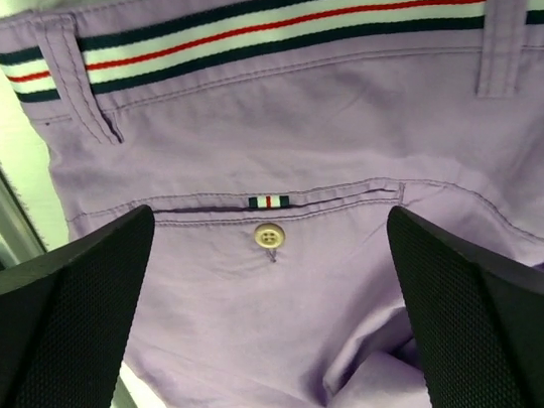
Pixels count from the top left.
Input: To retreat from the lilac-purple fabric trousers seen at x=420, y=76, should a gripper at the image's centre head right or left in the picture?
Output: left
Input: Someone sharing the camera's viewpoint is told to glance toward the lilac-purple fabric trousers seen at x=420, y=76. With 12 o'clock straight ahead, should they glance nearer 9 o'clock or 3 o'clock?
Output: 3 o'clock
